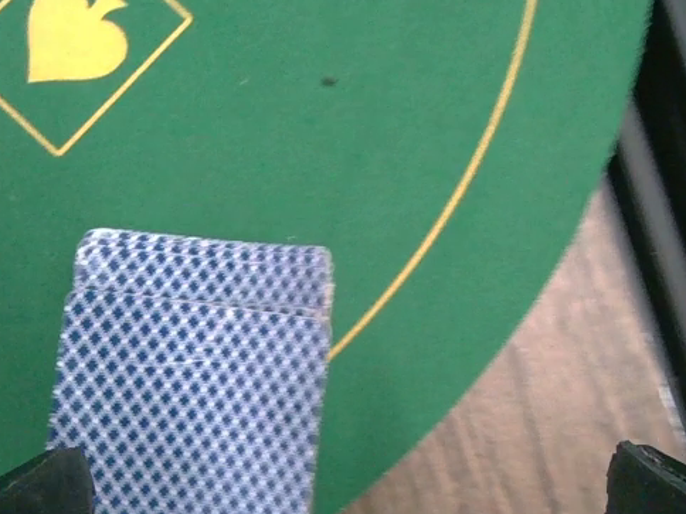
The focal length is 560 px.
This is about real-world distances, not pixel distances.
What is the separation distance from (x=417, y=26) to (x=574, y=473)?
14.1 cm

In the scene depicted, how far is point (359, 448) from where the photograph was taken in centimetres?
15.8

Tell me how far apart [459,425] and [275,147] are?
0.097m

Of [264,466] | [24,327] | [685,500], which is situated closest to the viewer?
[685,500]

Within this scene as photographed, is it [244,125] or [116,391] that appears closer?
[116,391]

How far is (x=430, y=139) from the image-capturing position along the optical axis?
16.4 centimetres

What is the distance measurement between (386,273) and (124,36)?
0.102 meters

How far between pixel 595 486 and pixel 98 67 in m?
0.191

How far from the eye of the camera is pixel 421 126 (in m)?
0.165

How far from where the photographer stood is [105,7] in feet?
0.534

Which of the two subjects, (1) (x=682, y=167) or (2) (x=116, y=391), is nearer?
(2) (x=116, y=391)

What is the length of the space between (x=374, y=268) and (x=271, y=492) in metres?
0.068

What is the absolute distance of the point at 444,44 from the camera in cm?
16.6

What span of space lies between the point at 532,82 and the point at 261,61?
80 mm

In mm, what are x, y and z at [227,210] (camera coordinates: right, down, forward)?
(-33, -13, 160)

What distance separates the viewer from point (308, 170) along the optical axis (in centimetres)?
16.2

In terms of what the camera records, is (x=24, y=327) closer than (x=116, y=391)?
No

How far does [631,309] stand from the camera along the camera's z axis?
0.544ft

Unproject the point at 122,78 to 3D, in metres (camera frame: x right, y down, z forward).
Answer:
(-0.063, -0.051, 0.162)

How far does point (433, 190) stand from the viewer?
163mm

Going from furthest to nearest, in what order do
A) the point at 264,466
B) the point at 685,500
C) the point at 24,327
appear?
the point at 24,327 > the point at 264,466 > the point at 685,500

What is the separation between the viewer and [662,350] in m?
0.167

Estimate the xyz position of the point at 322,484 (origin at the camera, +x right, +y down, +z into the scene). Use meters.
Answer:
(-0.006, 0.065, 0.156)
